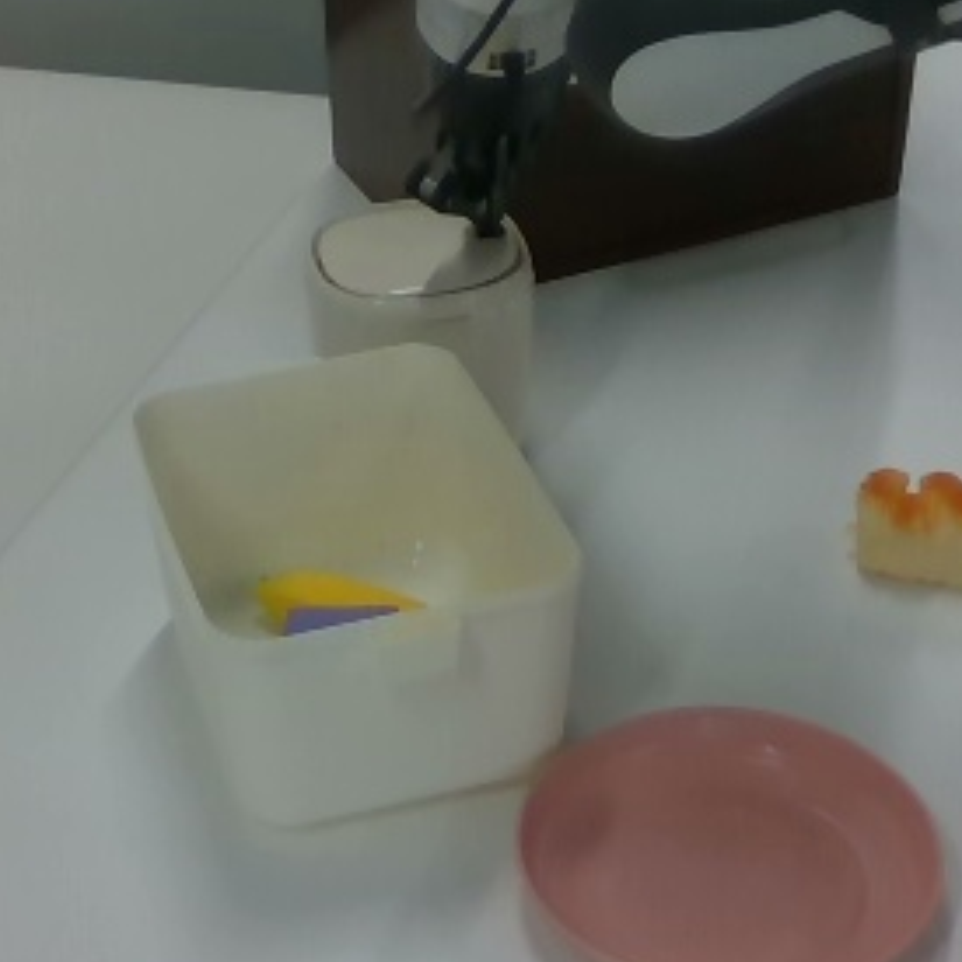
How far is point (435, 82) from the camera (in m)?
1.140
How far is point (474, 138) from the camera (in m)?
1.157
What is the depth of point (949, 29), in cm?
92.9
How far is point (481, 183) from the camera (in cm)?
122.5
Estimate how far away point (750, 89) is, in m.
0.952
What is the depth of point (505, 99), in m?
1.119
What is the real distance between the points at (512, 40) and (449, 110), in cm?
8.4
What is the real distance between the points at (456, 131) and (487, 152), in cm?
3.7
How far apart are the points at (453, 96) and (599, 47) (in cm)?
18.3
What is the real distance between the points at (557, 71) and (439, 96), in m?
0.065
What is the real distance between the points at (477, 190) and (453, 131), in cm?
7.1
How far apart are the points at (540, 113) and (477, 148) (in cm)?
4.4
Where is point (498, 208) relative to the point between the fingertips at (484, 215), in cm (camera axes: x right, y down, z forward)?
0.7, -0.2, -1.3
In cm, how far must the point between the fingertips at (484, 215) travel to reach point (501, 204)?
2.1
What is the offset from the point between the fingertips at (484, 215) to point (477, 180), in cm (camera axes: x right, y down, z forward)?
-0.8, -1.1, -5.0
